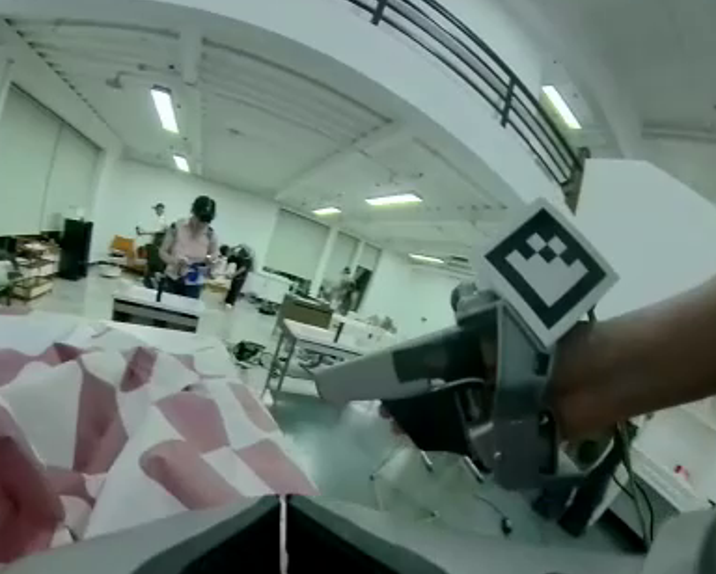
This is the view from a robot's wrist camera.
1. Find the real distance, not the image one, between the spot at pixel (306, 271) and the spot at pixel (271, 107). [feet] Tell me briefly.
10.1 feet
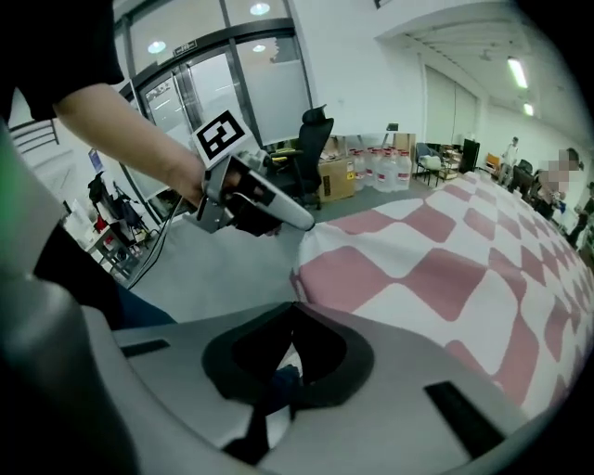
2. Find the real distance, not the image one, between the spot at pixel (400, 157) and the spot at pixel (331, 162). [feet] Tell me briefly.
3.1 feet
